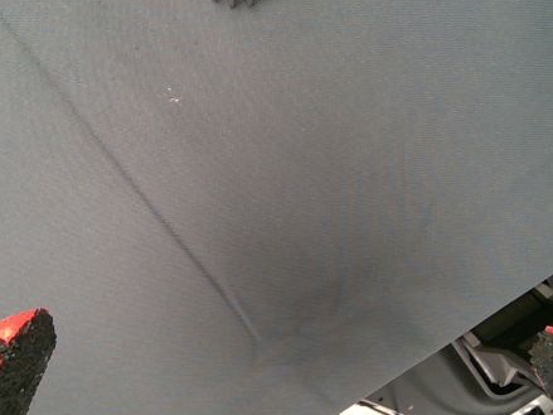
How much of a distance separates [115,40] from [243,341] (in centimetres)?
16.4

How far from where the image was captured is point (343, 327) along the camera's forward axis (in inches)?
10.35

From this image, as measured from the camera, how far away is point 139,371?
0.26 m

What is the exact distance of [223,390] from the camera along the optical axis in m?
0.26

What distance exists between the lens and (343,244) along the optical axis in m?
0.26

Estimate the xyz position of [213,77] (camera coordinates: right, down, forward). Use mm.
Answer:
(-31, -63, 237)

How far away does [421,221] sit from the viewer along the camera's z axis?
25.7cm

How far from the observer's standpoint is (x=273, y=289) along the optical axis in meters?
0.26

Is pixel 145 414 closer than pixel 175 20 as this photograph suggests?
No

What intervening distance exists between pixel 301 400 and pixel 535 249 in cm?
14.9

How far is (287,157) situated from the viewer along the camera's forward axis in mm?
246

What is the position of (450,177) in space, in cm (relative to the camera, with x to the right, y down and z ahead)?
(8.8, -1.5, 25.4)

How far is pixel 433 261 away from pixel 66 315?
0.20 metres

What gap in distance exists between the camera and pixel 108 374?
25.6 cm

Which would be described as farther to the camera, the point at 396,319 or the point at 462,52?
the point at 396,319

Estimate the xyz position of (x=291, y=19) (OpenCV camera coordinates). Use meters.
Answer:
(0.007, -0.089, 0.235)

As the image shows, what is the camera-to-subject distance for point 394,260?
0.26 metres

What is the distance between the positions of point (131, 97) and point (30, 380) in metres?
0.17

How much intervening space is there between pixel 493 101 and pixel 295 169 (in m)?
0.10

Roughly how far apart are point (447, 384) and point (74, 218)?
0.83m
